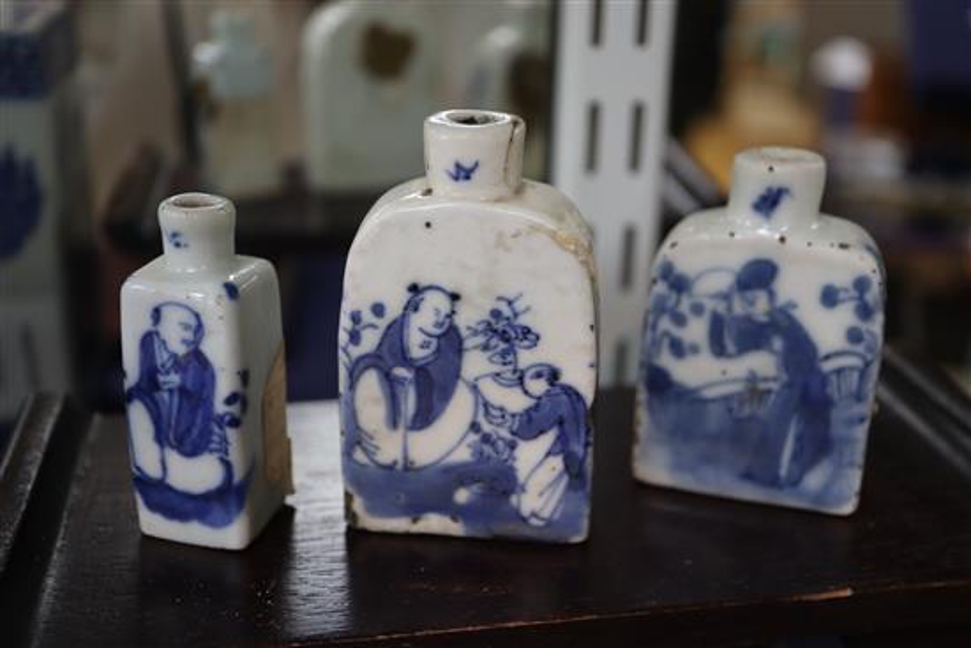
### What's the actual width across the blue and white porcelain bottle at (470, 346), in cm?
Approximately 4.4 centimetres

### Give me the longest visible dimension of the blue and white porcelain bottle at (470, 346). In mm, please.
Approximately 74 millimetres

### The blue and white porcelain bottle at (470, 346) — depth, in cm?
Approximately 30.1 centimetres

